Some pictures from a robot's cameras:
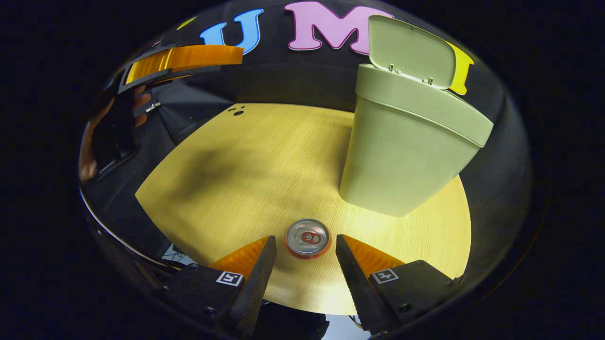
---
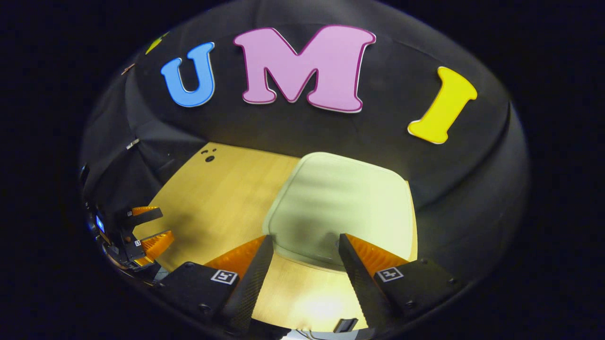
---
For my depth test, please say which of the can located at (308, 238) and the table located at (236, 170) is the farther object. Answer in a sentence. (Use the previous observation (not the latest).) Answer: Comparing the can located at (308, 238) with the table located at (236, 170), the object at greater depth is the table.
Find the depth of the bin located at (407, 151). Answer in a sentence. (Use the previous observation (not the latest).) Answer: The range from the camera to the bin located at (407, 151) is 15.3cm.
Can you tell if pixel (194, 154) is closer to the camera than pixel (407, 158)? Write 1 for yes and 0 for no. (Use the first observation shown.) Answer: 0
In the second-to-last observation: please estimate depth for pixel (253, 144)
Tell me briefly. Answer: Along the camera's viewing axis, pixel (253, 144) is 44.6cm out.
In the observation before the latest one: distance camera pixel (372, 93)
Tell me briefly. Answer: The camera's distance to pixel (372, 93) comes out to 12.5cm.
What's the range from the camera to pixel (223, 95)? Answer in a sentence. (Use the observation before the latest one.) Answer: Seen from the camera, pixel (223, 95) lies at a depth of 64.7cm.
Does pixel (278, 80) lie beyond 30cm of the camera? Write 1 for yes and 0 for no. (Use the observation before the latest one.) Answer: 1
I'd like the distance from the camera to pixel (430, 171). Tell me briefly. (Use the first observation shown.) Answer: The camera is separated from pixel (430, 171) by 15.4cm.
